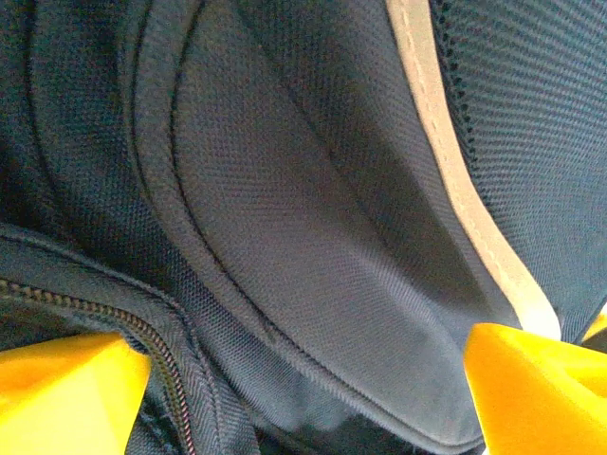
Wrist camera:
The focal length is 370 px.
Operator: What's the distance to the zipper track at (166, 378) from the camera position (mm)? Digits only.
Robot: 89
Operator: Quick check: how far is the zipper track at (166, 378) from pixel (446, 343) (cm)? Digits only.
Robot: 8.8
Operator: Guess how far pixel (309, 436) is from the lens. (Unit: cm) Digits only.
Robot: 12.8
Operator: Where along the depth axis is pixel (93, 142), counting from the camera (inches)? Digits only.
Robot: 3.1
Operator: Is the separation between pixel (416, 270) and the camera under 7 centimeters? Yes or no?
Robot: No.
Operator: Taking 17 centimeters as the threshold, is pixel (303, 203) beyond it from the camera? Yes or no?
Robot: No.
